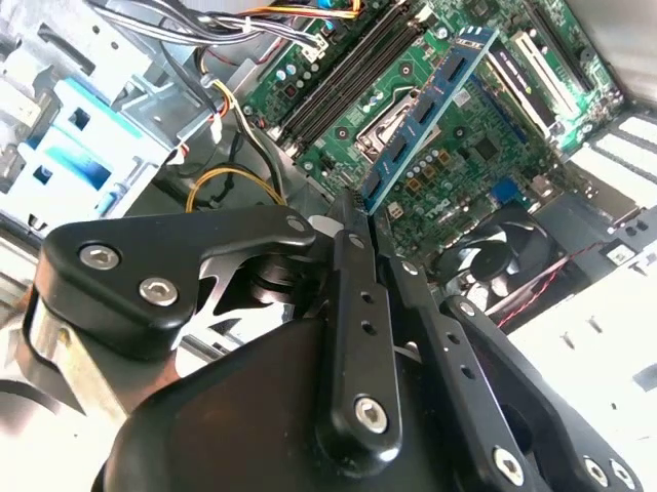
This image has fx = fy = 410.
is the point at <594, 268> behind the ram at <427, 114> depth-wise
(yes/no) yes
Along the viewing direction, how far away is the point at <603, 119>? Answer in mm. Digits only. 359
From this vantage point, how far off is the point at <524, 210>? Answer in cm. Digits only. 32.5
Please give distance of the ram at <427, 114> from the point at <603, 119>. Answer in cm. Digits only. 30.0
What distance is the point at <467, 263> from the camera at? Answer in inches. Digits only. 13.7
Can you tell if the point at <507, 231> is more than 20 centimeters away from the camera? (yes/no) yes
